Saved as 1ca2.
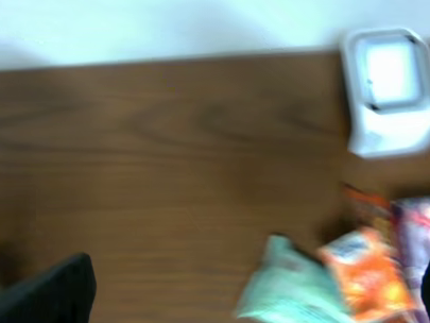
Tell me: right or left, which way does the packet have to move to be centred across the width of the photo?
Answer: Left
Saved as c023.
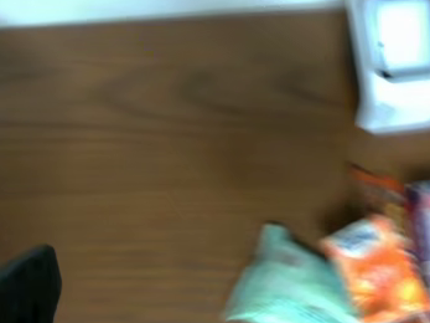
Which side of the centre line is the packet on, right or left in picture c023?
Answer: Right
